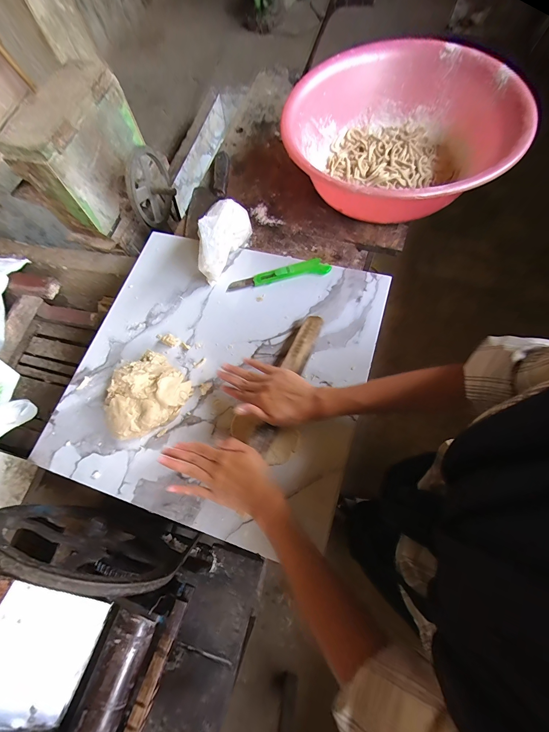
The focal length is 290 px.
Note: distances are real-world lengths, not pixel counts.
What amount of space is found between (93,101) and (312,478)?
1.04 m

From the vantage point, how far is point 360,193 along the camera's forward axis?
47.2cm

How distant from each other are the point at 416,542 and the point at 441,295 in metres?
1.47

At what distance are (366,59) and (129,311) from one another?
2.262ft

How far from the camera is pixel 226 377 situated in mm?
446

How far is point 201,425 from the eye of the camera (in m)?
0.46

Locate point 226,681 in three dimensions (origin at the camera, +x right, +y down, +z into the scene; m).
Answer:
(-0.090, 0.590, 0.500)

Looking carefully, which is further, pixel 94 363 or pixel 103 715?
pixel 94 363

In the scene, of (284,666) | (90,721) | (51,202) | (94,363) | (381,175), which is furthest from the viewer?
(284,666)

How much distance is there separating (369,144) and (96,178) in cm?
71.2

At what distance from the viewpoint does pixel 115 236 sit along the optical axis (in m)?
0.88

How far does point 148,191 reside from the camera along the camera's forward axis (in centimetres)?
88.1

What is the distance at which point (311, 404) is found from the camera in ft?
1.29

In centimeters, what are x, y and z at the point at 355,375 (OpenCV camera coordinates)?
(13.2, 1.8, 47.1)

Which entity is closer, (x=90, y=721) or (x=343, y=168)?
(x=90, y=721)

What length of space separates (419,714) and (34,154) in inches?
42.80

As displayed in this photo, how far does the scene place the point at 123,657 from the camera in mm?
342

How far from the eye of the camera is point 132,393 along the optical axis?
0.42 metres

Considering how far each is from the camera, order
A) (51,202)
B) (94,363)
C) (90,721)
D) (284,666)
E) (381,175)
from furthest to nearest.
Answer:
1. (284,666)
2. (51,202)
3. (381,175)
4. (94,363)
5. (90,721)

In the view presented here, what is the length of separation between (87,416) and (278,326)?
36.2 centimetres

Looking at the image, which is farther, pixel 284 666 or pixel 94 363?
pixel 284 666

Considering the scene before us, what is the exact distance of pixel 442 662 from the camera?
12.52 inches

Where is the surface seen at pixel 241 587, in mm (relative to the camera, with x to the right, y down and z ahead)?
(-67, 452, 557)
